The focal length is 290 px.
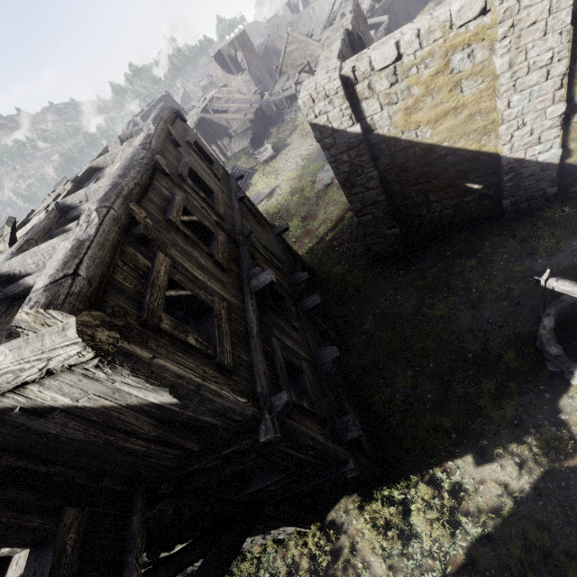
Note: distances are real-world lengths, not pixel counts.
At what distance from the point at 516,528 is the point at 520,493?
2.14 ft

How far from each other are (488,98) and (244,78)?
5017cm

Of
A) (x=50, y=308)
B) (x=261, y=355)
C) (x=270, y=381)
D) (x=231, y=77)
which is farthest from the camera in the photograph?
(x=231, y=77)

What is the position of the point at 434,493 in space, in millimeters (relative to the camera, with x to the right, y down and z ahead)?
(3209, 4521, 6359)

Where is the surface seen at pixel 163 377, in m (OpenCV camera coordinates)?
(-1.31, 0.93, 3.02)

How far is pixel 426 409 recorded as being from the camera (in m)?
7.86

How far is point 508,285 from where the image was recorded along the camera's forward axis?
28.4 feet

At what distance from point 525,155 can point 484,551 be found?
32.0 feet

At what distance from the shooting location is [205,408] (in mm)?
3418

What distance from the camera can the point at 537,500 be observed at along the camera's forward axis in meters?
5.46

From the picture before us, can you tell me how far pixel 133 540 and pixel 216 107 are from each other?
130ft

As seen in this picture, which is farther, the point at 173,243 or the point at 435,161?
the point at 435,161

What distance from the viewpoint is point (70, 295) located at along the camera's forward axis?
8.44ft

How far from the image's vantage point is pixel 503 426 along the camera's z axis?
640 centimetres

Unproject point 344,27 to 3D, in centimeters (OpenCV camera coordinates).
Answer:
(208, -961, 1062)

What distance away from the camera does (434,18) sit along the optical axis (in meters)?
6.68

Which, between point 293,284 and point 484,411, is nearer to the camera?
point 484,411

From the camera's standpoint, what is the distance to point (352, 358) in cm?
1045

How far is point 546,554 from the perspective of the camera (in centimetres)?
491

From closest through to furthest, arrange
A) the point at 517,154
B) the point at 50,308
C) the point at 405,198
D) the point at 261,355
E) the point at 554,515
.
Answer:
the point at 50,308 → the point at 261,355 → the point at 554,515 → the point at 517,154 → the point at 405,198

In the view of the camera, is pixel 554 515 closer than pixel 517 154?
Yes

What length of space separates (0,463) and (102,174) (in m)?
6.25

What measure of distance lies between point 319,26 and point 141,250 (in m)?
91.1
